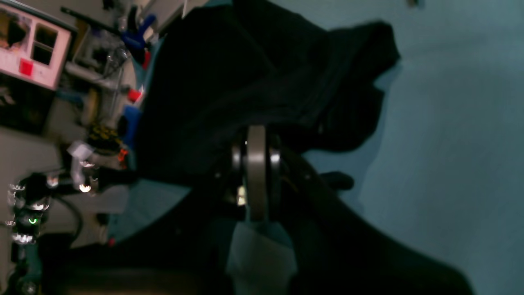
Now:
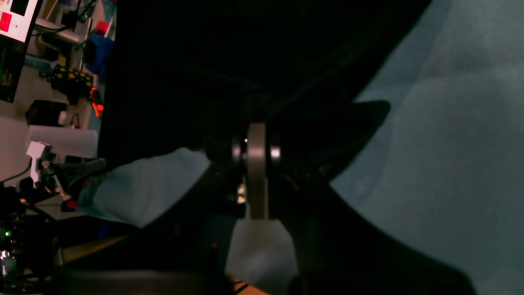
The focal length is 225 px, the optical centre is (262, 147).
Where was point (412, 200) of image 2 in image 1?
out of view
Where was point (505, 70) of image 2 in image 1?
out of view
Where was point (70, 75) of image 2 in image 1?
[104, 136]
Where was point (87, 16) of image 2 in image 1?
[120, 68]
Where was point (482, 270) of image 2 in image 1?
out of view
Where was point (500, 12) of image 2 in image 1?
out of view
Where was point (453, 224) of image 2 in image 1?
out of view
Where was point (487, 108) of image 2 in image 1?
out of view
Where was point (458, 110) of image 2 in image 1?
out of view
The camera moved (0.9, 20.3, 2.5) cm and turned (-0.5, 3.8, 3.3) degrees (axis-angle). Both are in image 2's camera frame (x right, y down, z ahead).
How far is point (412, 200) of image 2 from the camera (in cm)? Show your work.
Match in image 1: out of view, so can't triangulate
Depth ≈ 13.4 cm
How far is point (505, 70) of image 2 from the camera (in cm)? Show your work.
Match in image 1: out of view, so can't triangulate
Depth ≈ 11.6 cm
